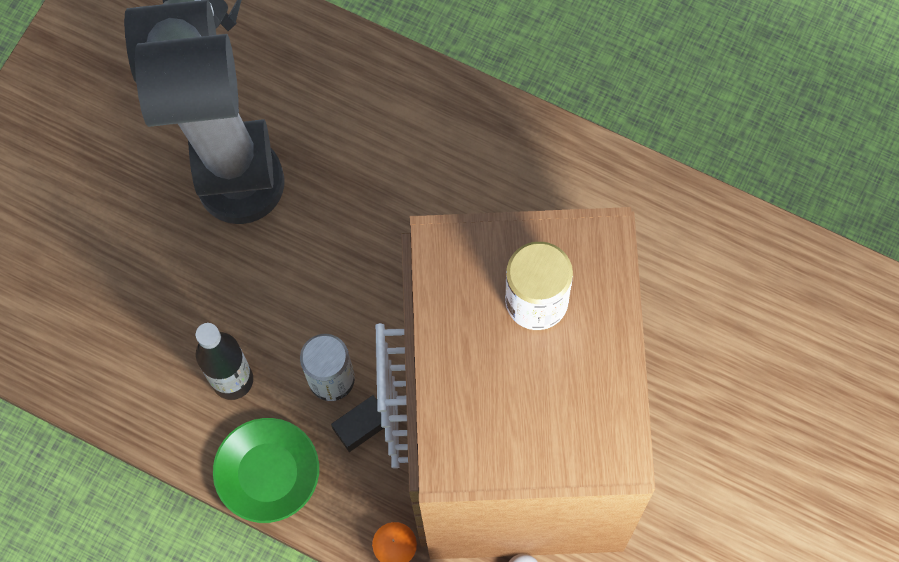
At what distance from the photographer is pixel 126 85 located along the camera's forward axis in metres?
2.560

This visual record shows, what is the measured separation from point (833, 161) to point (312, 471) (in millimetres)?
1347

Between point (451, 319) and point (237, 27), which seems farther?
point (237, 27)

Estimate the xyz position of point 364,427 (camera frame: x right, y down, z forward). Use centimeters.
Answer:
(-11.8, 20.3, 235.6)

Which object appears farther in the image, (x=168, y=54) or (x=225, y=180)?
(x=225, y=180)

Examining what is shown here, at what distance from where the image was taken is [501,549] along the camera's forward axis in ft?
7.463

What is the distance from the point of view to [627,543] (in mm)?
2264

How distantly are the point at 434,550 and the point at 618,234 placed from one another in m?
0.522

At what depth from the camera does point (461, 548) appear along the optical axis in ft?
7.385

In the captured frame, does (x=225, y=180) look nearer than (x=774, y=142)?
Yes

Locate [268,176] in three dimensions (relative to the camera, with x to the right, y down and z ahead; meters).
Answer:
(-0.252, -0.146, 2.377)

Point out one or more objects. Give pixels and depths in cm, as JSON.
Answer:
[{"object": "block", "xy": [359, 423], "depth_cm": 235.8}, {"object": "can", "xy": [327, 367], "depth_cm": 229.3}]

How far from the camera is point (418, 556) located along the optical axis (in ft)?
7.657

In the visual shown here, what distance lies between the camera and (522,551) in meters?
2.298

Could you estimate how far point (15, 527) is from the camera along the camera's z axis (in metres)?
3.029

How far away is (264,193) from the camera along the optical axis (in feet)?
8.086

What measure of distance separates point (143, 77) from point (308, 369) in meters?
0.511

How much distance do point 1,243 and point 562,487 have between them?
1000 millimetres
